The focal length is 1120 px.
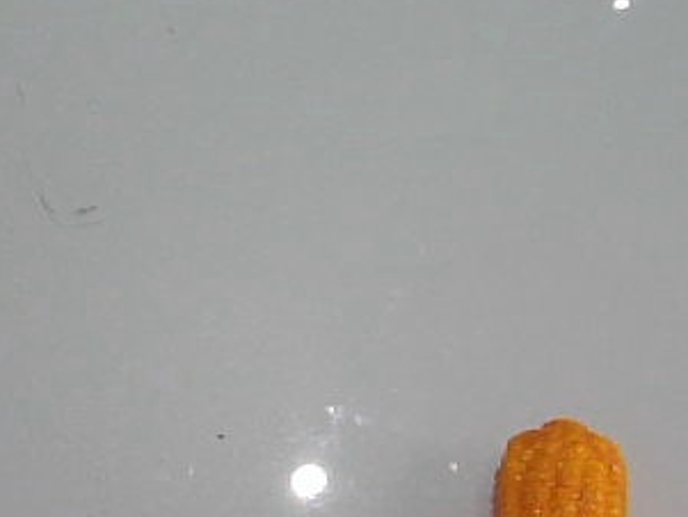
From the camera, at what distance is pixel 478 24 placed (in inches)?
23.49

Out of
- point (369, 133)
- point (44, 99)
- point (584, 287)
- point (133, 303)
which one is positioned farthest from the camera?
point (44, 99)

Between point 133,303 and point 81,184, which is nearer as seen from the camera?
point 133,303

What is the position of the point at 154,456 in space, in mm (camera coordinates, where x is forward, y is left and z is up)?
(457, 76, -80)

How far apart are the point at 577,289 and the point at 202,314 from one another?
6.45 inches

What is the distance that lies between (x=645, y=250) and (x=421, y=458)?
0.446ft

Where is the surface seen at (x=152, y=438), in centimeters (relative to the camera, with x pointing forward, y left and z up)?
(46.3, 7.8, -7.3)

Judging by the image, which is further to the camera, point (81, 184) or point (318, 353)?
point (81, 184)

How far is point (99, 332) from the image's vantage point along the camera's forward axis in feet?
1.659

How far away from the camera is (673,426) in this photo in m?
0.418

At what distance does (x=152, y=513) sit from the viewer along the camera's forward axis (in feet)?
1.442

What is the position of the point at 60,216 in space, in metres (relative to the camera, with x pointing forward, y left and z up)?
(0.559, 0.135, 0.020)

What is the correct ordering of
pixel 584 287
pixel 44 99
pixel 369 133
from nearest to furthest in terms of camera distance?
1. pixel 584 287
2. pixel 369 133
3. pixel 44 99

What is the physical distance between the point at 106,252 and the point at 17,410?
0.088 metres

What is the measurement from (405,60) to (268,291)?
6.25 inches

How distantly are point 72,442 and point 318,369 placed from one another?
104 millimetres

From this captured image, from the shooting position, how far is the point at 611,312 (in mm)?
459

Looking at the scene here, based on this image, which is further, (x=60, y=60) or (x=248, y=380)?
(x=60, y=60)

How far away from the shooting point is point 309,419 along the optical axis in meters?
0.453

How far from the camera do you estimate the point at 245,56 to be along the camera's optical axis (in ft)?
2.015

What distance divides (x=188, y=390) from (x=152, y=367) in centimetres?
2.2

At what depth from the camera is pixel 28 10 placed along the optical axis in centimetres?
67.8

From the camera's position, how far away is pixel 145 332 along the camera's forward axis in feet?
1.642
